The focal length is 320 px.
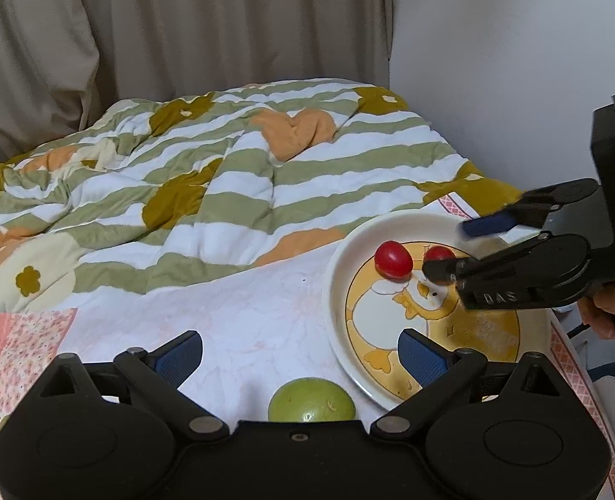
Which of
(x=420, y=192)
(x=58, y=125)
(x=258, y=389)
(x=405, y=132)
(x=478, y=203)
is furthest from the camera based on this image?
(x=58, y=125)

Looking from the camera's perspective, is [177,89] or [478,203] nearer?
[478,203]

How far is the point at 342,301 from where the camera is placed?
0.25 m

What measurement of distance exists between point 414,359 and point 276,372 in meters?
0.13

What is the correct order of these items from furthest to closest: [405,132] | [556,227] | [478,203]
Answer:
[405,132] → [478,203] → [556,227]

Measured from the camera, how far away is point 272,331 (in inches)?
9.76

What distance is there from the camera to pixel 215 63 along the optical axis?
1.06 m

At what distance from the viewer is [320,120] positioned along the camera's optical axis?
0.79 meters

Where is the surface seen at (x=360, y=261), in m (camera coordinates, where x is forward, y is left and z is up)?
(0.274, -0.046, -0.010)

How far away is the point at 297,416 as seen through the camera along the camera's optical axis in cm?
16.5

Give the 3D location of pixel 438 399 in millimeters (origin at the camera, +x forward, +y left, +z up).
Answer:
(69, -33, -37)

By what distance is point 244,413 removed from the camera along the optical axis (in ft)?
0.67

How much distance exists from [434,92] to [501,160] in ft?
1.17

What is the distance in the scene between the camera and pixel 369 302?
0.26 metres

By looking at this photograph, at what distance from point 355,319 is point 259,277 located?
10.4cm

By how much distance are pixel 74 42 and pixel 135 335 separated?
3.545 ft

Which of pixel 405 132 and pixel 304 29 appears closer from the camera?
pixel 405 132

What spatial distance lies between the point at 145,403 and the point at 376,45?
135.4 cm

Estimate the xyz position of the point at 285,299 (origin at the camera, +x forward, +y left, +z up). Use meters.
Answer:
(0.269, 0.019, -0.042)

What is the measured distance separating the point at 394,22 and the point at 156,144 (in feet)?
3.17

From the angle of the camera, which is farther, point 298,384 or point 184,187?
point 184,187

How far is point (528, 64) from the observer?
0.54m

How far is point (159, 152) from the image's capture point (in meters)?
0.75
